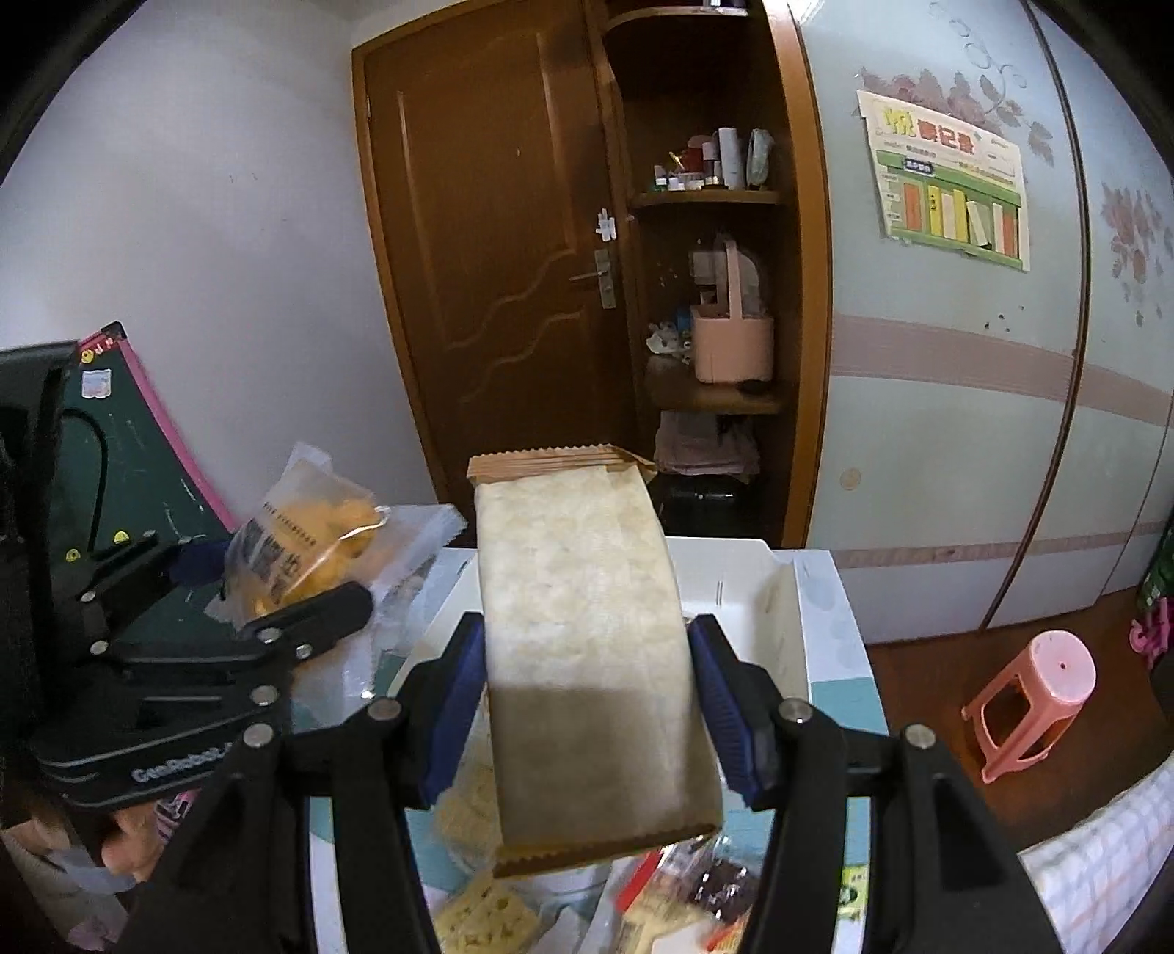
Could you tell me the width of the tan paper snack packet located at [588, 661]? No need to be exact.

roughly 51mm

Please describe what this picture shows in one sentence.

A black gripper with blue pads holds a pale rectangular packet above a table of packaged food, while another gripper at the left is near a clear bag with orange contents, in a room with a brown door.

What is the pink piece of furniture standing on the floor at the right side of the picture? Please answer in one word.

Stool

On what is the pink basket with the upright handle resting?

The pink basket is resting on a brown shelf.

